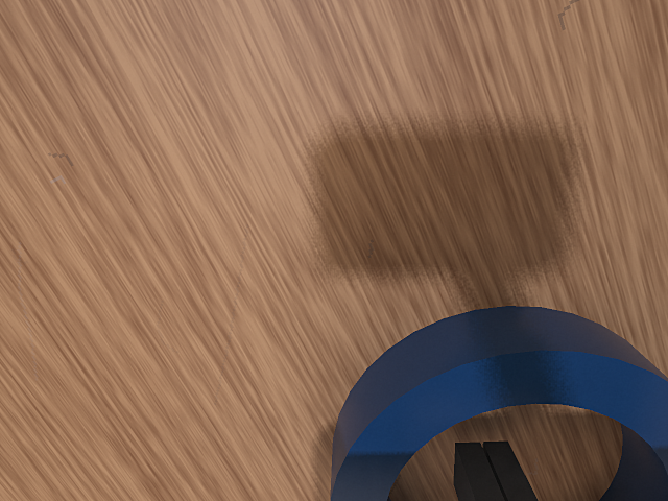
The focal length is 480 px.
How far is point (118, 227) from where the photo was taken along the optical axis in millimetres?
130

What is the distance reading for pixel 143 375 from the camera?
145 millimetres

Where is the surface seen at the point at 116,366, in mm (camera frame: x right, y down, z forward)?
(-66, 35, 144)

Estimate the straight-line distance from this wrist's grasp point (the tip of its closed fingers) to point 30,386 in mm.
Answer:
138

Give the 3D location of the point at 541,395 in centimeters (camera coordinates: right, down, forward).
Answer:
(5.0, 3.5, 11.5)

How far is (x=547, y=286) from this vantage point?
0.432 feet

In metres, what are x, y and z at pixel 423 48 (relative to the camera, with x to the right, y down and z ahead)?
(0.021, -0.048, 0.113)

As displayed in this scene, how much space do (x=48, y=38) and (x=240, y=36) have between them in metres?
0.05

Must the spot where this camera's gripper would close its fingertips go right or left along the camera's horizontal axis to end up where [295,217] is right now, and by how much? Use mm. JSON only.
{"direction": "left", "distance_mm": 53}

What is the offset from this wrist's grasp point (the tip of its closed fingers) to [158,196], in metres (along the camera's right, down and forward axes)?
(-0.089, -0.075, -0.013)

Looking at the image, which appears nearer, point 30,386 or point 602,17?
point 602,17

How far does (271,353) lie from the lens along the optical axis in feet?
0.46

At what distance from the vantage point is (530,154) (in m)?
0.12

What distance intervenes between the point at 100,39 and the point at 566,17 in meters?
0.11

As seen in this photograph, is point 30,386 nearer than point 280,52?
No

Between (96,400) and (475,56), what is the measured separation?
0.15 meters

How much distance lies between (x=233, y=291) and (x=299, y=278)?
0.063 feet

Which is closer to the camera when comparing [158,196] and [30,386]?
[158,196]

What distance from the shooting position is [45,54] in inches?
4.56

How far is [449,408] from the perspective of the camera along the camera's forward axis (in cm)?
11.7

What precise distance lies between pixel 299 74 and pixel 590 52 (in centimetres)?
6.9

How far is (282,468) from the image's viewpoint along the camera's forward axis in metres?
0.15

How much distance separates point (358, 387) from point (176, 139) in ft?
0.28

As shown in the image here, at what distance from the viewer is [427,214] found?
0.413 feet
